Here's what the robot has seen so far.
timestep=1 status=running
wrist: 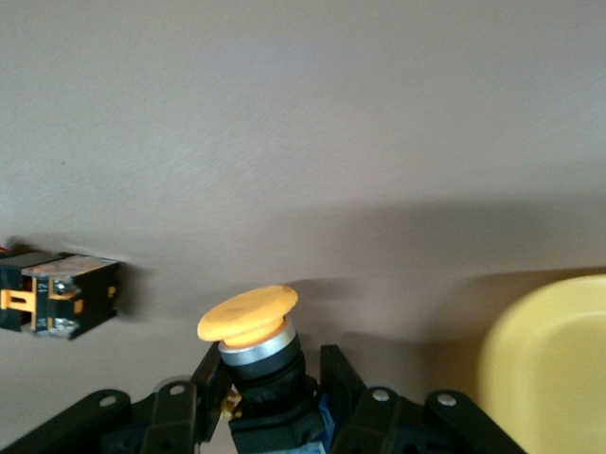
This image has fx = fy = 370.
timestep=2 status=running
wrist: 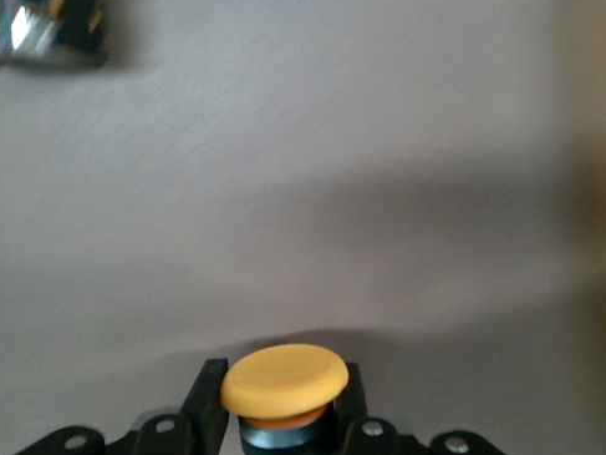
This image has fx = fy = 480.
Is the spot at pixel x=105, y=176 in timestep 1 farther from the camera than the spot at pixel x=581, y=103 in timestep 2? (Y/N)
Y

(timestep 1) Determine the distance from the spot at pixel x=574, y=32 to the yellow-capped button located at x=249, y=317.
16.8 centimetres

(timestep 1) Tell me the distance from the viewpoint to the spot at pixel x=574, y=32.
14.4 centimetres

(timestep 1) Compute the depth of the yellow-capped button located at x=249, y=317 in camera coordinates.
13.3 centimetres

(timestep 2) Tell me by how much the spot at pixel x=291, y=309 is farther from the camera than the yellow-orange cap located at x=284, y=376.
4.3 centimetres

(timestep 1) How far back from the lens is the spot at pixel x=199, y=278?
18.0 centimetres

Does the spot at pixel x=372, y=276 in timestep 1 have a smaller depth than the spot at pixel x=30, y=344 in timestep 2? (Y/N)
Y

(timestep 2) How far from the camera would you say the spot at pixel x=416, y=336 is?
17.8 centimetres

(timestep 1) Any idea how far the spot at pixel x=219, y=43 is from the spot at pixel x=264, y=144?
5.0 centimetres

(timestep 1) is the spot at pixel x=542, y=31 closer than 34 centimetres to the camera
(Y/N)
Y

